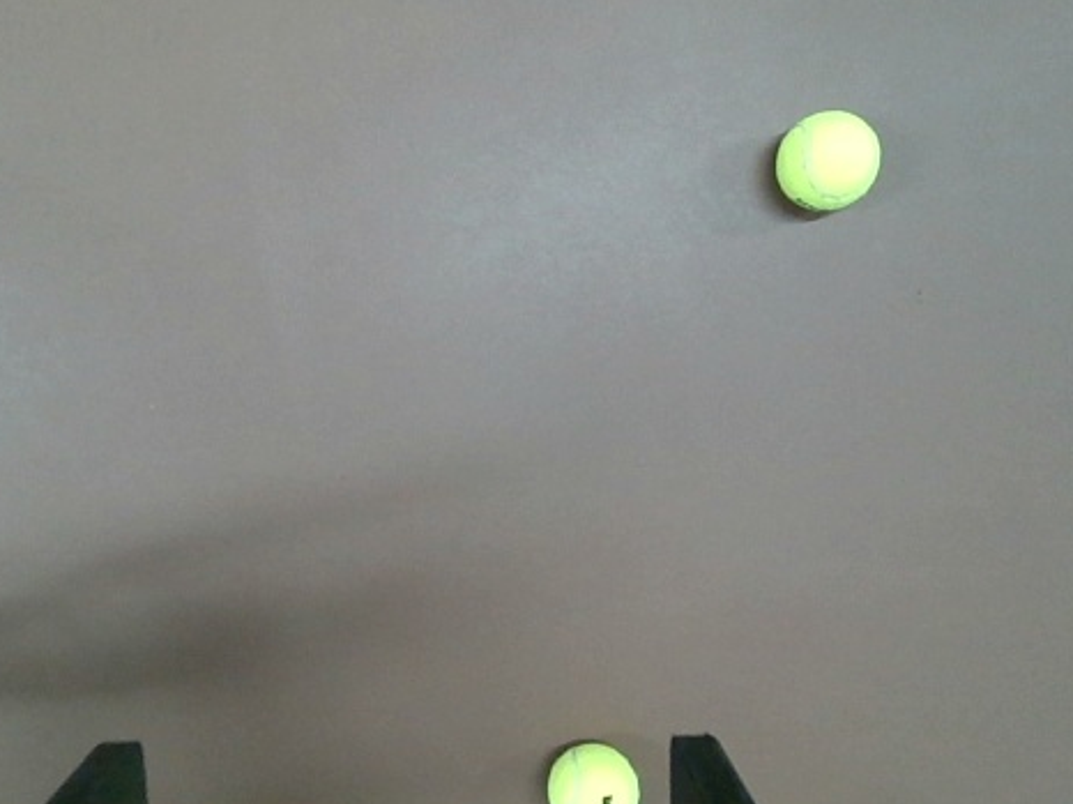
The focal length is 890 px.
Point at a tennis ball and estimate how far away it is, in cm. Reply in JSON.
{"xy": [827, 157], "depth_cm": 58.2}
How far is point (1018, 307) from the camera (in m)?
0.643
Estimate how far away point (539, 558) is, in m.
0.677
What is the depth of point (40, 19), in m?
0.630
